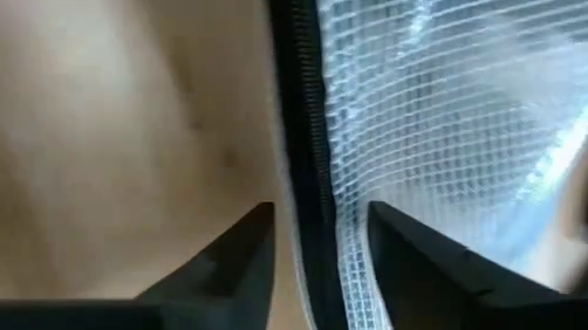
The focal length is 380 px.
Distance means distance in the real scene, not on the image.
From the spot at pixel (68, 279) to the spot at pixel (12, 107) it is 1.6 in.
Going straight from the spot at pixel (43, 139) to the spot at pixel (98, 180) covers 0.6 in.
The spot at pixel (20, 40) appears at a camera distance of 2.8 in.
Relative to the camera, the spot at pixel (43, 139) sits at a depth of 3.1 in.
